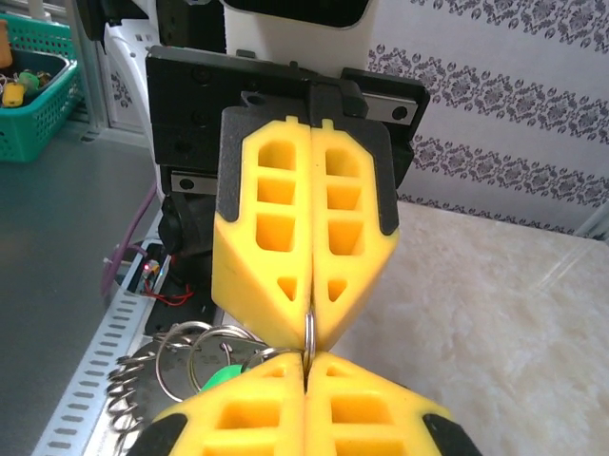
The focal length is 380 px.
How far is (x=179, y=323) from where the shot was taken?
0.427 m

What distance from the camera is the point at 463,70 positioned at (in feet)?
1.969

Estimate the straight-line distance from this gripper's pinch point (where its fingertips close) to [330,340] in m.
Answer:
0.010

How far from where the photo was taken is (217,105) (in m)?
0.128

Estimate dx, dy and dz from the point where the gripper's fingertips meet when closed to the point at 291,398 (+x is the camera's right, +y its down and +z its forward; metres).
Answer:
(-0.003, -0.004, -0.024)

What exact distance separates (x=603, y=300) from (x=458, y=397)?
0.372 meters

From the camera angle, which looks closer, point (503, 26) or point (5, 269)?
point (5, 269)

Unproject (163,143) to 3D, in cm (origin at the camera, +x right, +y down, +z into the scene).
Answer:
(-5.2, -3.2, 13.7)

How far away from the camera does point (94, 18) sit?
0.383 m

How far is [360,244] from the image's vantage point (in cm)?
10.4

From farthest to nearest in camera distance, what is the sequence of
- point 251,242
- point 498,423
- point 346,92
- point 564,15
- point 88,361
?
point 564,15, point 498,423, point 88,361, point 346,92, point 251,242

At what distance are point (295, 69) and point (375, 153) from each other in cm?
4.2

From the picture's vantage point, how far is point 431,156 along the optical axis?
0.711 meters

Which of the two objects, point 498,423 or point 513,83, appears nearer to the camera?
point 498,423

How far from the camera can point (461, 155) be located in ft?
2.316

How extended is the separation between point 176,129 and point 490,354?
502mm

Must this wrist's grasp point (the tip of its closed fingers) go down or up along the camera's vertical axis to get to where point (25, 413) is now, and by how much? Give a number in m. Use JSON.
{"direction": "down", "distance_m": 0.130}

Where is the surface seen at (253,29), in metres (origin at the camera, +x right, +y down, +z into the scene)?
(-0.018, -0.071, 0.130)

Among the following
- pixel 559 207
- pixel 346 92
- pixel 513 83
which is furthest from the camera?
pixel 559 207

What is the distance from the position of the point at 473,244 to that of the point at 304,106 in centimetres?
60.8

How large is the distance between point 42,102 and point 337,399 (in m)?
0.613

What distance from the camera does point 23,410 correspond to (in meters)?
0.339

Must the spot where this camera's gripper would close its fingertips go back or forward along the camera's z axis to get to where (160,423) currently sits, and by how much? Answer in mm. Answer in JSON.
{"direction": "back", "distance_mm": 31}

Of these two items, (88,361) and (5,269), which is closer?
(88,361)

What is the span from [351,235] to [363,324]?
0.401 meters

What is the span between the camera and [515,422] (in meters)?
0.429

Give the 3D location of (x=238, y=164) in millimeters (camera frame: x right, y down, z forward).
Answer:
(-18, -18, 102)
